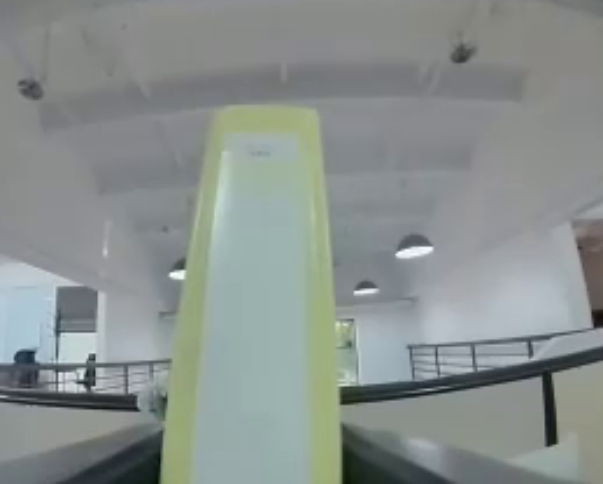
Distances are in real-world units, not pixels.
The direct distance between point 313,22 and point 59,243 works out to 4.03 m.
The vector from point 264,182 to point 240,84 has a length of 3.77 m.
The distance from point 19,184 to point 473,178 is 6.07 m.
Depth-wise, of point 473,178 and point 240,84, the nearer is point 240,84.
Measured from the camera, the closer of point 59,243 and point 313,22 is point 313,22.
